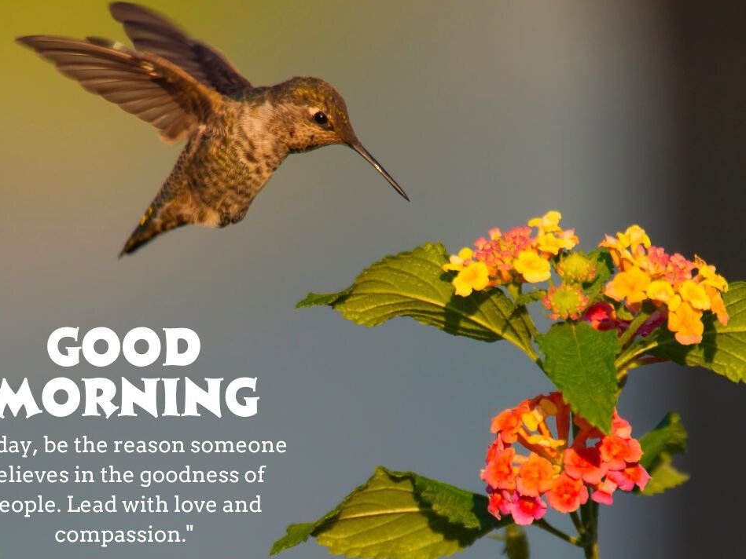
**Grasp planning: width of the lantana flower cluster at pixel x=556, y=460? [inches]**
1.5

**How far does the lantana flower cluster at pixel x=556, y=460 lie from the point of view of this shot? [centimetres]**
36.6

